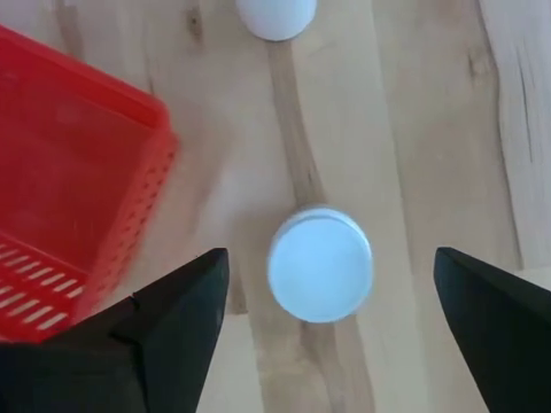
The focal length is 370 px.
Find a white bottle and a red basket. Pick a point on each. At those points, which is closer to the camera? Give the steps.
White bottle: pixel (276, 18), depth ≈ 17.5 cm
Red basket: pixel (59, 145), depth ≈ 19.6 cm
Comparison: 17.5 < 19.6
Answer: white bottle
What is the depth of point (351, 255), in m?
0.123
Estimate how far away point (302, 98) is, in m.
0.192
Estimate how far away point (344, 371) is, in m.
0.196
